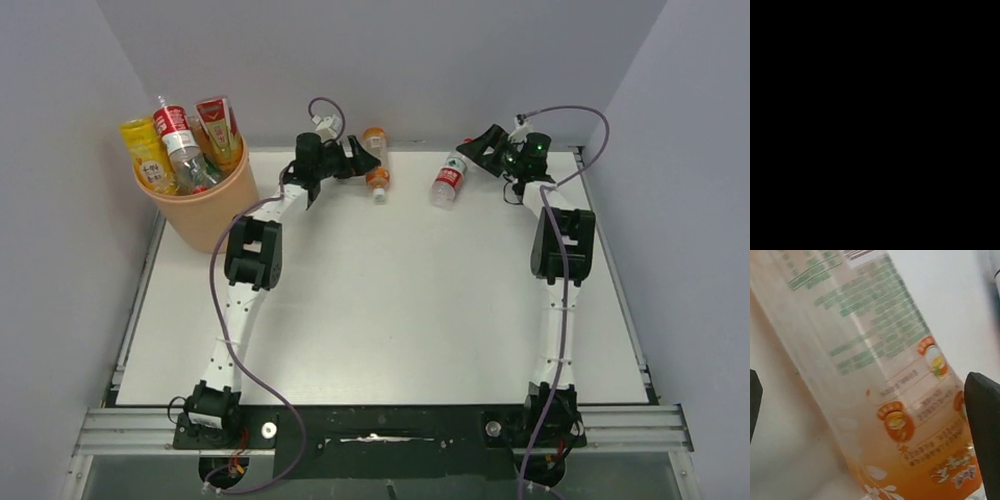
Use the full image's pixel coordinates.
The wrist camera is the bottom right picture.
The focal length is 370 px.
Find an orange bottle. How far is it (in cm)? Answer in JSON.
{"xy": [847, 316], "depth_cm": 13.3}
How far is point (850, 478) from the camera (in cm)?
17.8
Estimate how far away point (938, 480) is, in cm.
13.8
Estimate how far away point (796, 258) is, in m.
0.132
